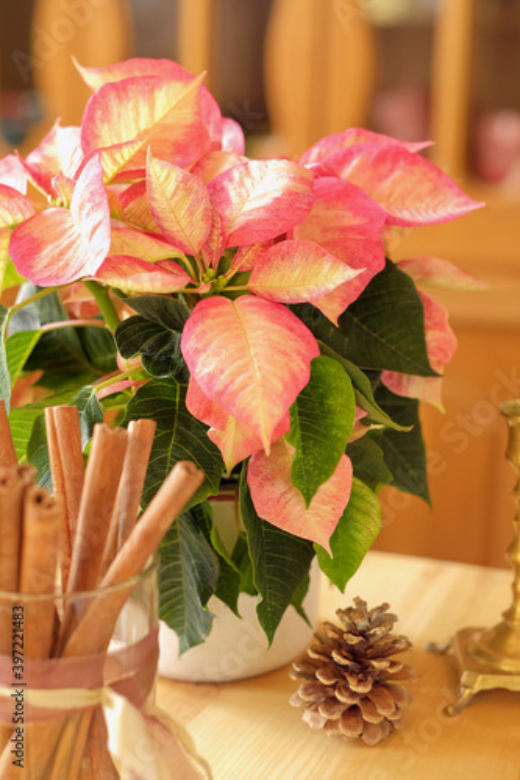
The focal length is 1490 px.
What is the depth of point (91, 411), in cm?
72.7
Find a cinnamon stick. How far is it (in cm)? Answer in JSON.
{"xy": [94, 514], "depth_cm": 64.5}
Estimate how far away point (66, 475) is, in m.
0.68
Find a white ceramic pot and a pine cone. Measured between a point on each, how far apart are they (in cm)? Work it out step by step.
White ceramic pot: pixel (239, 634), depth ~ 81.2 cm
Pine cone: pixel (353, 676), depth ~ 78.0 cm
Difference in the image plane ~ 6.2 cm
Depth difference = 81.2 - 78.0 = 3.2 cm
Straight-line distance = sqrt(difference in the image plane**2 + depth difference**2) = sqrt(6.2**2 + 3.2**2) = 7.0 cm
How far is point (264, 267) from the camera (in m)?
0.71
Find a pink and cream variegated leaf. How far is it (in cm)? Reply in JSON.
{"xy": [402, 184], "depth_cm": 77.3}
